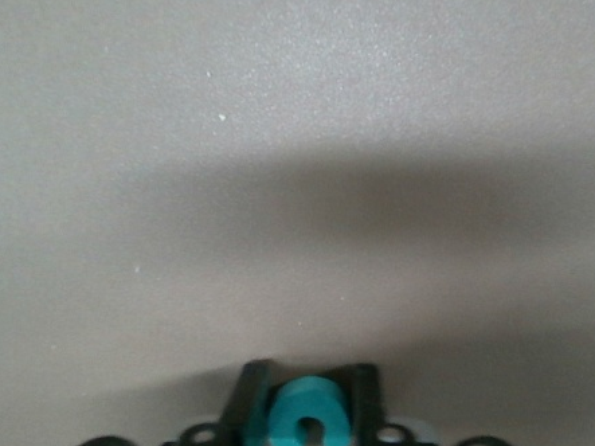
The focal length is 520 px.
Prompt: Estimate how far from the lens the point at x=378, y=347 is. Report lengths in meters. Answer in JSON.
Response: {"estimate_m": 0.15}

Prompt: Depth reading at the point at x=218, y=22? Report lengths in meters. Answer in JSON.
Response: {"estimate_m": 0.14}

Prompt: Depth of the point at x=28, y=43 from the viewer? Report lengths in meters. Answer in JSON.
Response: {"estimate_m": 0.15}

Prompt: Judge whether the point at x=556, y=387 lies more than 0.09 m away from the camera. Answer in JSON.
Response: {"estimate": true}

